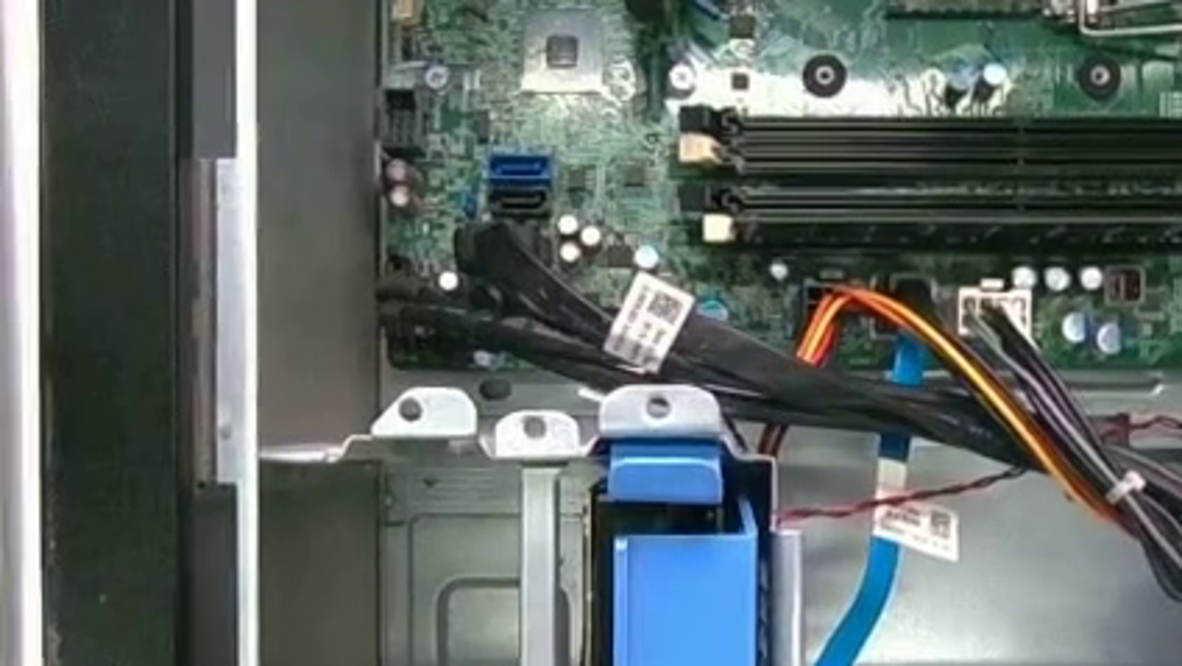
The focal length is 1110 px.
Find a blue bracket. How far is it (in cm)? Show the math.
Position in the image: (684, 586)
Edge pixels: (613, 579), (758, 576)
Apparent size = √((758 − 613)² + (579 − 576)²) = 145 px
True size ≈ 2.1 cm
Distance from the camera = focal length × true size / apparent size = 1110 × 2.1 / 145 = 16.1 cm
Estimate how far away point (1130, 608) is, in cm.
32.0
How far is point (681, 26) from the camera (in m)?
0.301
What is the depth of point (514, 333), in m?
0.247
